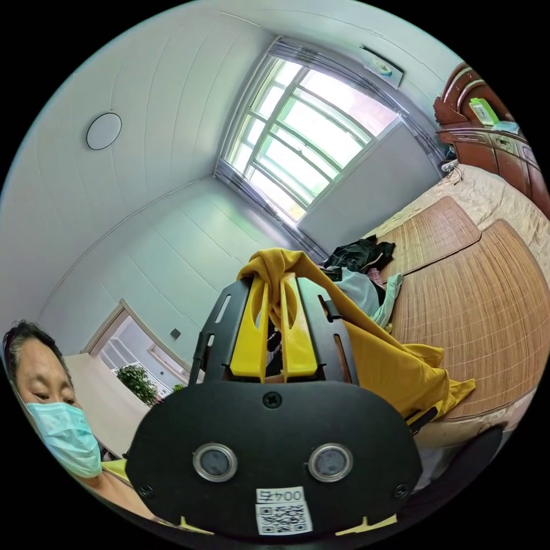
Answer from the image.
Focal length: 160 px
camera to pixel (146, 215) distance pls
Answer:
231 cm
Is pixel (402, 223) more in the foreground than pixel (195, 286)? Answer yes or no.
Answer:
yes
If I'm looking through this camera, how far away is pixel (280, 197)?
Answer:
321 cm
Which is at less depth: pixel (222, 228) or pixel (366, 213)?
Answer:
pixel (366, 213)
